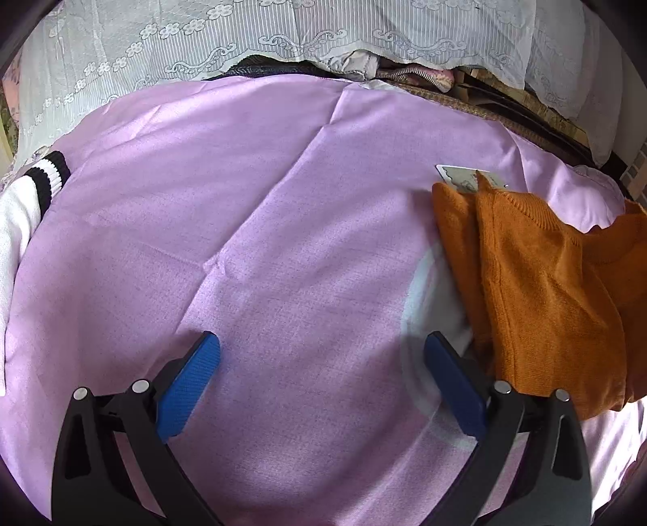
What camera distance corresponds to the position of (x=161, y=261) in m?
0.127

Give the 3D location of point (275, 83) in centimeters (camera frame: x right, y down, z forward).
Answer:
(-6.9, -27.3, 29.8)

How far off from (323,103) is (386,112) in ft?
0.256

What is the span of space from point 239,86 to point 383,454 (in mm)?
430

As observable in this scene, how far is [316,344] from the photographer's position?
10.9 centimetres

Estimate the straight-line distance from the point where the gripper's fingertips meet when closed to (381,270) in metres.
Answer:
0.047

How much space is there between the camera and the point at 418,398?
0.094m

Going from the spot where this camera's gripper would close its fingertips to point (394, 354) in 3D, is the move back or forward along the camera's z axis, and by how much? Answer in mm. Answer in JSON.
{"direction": "back", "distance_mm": 23}

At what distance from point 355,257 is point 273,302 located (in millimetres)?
53

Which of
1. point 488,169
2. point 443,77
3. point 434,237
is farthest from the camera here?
point 443,77

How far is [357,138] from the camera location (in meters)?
0.230

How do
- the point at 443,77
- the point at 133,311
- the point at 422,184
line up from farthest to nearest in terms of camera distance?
the point at 443,77
the point at 422,184
the point at 133,311

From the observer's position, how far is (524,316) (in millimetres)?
101

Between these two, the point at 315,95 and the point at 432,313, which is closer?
the point at 432,313

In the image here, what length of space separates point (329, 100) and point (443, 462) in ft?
1.156

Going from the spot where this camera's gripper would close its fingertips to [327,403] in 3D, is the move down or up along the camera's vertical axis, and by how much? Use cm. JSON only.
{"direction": "down", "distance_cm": 2.2}

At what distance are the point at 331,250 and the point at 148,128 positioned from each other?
295mm

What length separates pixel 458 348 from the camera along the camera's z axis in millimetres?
108

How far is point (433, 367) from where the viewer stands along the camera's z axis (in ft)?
0.309

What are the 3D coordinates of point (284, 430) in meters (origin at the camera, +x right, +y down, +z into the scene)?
(-0.015, 0.066, 0.083)

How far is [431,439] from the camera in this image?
8.1 centimetres

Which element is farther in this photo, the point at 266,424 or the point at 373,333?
the point at 373,333

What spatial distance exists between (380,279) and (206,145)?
21.6 cm

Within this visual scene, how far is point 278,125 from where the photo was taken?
0.240 meters

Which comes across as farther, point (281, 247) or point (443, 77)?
point (443, 77)

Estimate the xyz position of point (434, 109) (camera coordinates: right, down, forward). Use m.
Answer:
(0.157, -0.217, 0.272)

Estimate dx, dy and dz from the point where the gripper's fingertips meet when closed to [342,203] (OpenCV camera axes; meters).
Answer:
(0.015, -0.078, 0.040)
